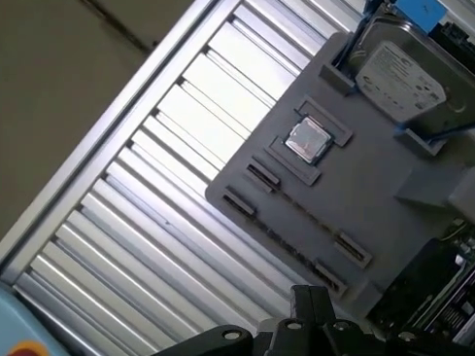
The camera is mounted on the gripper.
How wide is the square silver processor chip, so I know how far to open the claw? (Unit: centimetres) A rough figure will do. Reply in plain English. Roughly 3 cm.
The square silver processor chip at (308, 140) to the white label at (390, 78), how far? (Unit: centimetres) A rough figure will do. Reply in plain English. Estimated: 10 cm.
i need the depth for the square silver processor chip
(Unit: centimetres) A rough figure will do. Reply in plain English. Close to 35 cm.
